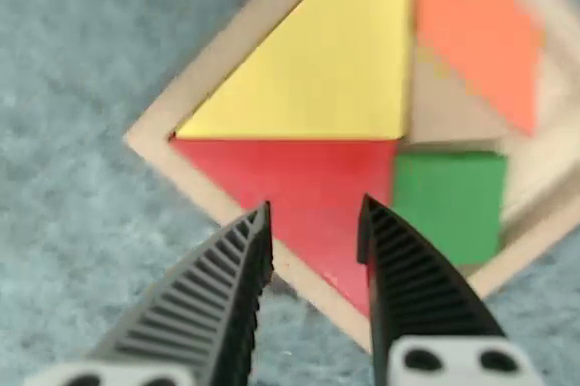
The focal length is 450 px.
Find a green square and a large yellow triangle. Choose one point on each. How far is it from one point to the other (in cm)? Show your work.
Green square: pixel (447, 194), depth: about 14.4 cm
Large yellow triangle: pixel (326, 76), depth: about 13.3 cm
Gap in the image plane: about 5.2 cm
Depth gap = 14.4 - 13.3 = 1.1 cm
Straight-line distance = sqrt(gap in the image plane^2 + depth gap^2) = sqrt(5.2^2 + 1.1^2) = 5.3 cm
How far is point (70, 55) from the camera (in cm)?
14.2
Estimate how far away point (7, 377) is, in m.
0.176
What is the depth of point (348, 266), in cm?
15.3
